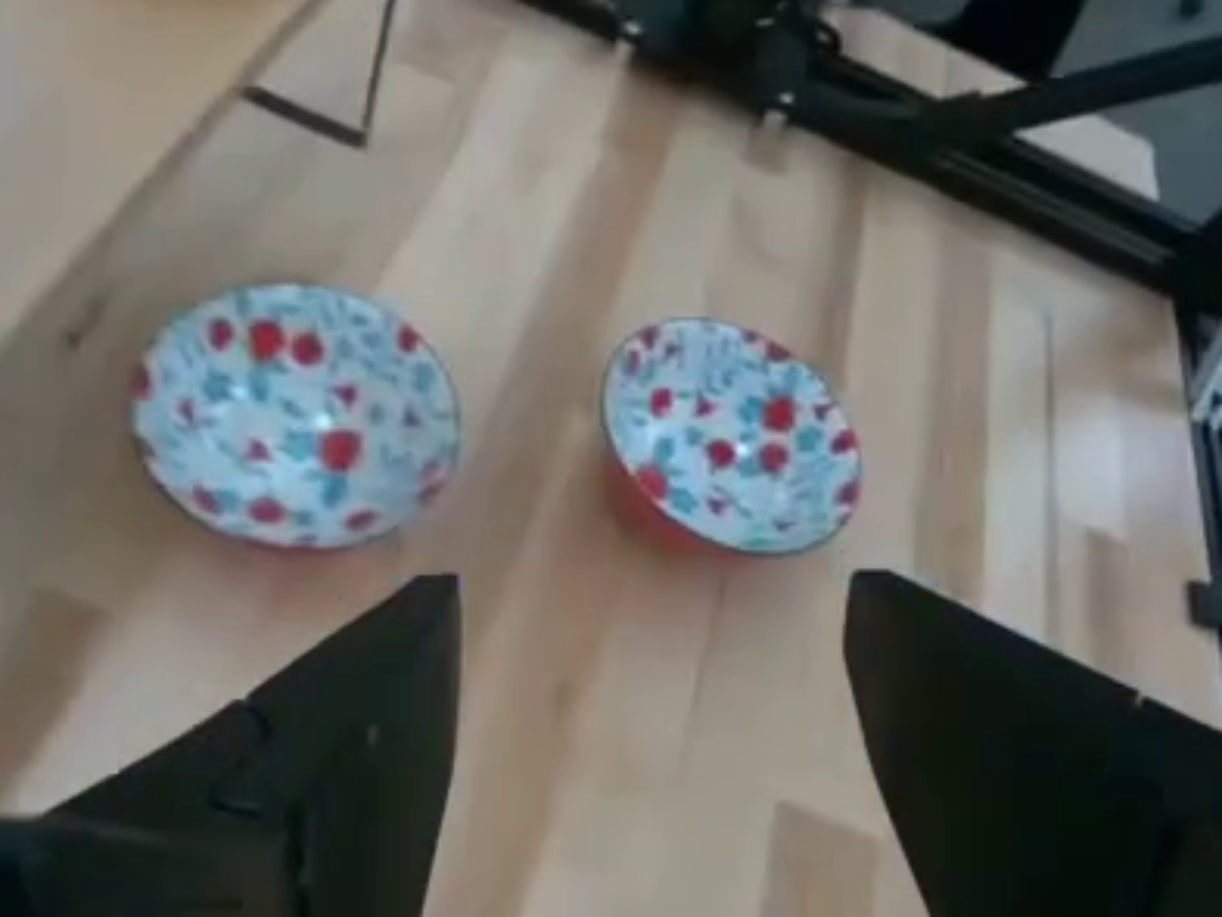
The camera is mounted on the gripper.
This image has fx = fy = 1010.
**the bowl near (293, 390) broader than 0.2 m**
No.

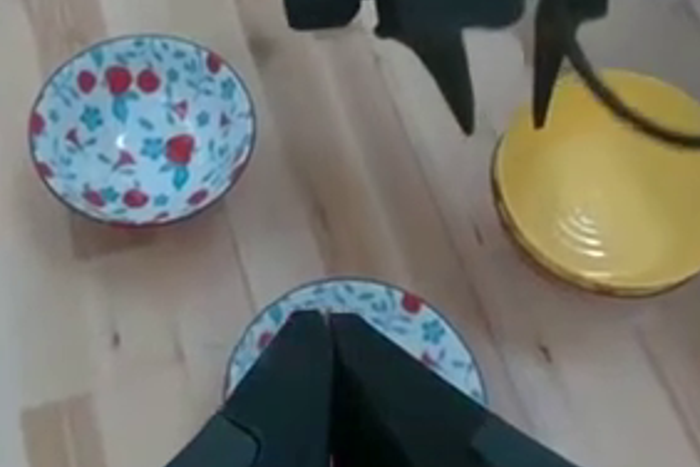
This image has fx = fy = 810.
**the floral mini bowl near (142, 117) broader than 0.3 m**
No.

